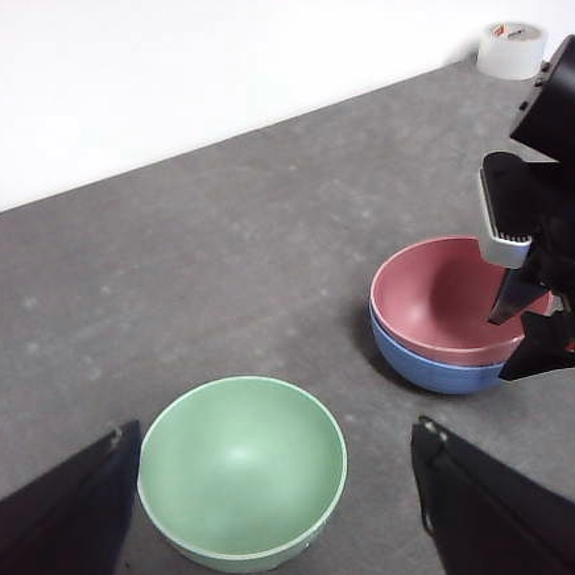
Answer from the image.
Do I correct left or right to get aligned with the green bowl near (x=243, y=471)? Left.
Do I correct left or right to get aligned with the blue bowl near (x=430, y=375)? Right.
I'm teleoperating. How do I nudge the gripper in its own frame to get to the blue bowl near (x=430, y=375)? 0.13 m right, 0.16 m down, 0.35 m forward.
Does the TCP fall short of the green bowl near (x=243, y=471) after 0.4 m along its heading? No.
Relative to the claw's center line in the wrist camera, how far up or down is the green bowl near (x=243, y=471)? 0.21 m down.
